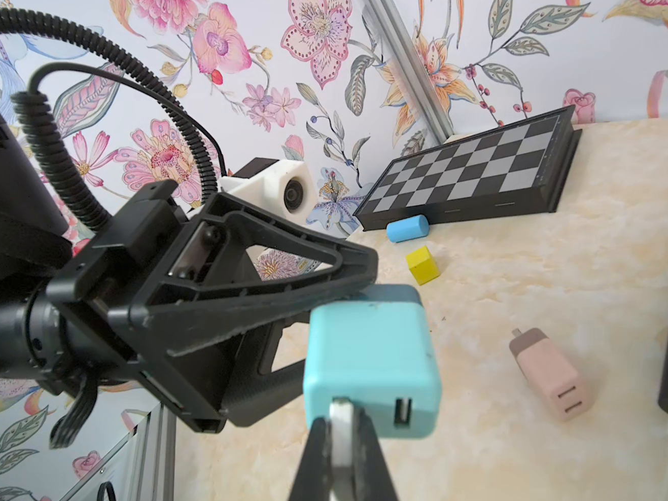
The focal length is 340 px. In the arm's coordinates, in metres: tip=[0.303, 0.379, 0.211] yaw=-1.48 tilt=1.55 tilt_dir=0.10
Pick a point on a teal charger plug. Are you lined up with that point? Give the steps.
Teal charger plug: pixel (373, 365)
Where the gripper would land if it went straight down: (342, 441)
Offset right in the image ≈ 0.018 m
Offset up in the image ≈ 0.006 m
Image right, in the arm's axes = (cos(yaw), sin(yaw)) = (cos(-1.48), sin(-1.48)) = (0.091, -0.996)
Image up, in the arm's axes = (-sin(yaw), cos(yaw)) = (0.996, 0.091)
Move = offset right · image right + offset up · image up = 0.018 · (0.091, -0.996) + 0.006 · (0.996, 0.091) = (0.008, -0.017) m
New position = tip + move = (0.303, 0.379) + (0.008, -0.017) = (0.311, 0.362) m
Length of the move = √(0.008² + (-0.017)²) = 0.019 m
Lined up (within 0.02 m)? 0.019 < 0.02, so yes
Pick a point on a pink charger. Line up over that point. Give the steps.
Pink charger: pixel (555, 380)
Where the gripper would land if it went straight down: (342, 441)
Offset right in the image ≈ 0.070 m
Offset up in the image ≈ 0.102 m
Image right, in the arm's axes = (cos(yaw), sin(yaw)) = (cos(-1.48), sin(-1.48)) = (0.091, -0.996)
Image up, in the arm's axes = (-sin(yaw), cos(yaw)) = (0.996, 0.091)
Move = offset right · image right + offset up · image up = 0.070 · (0.091, -0.996) + 0.102 · (0.996, 0.091) = (0.108, -0.060) m
New position = tip + move = (0.303, 0.379) + (0.108, -0.060) = (0.411, 0.319) m
Length of the move = √(0.108² + (-0.060)²) = 0.124 m
Lined up already (within 0.02 m)? 0.124 ≥ 0.02, so no
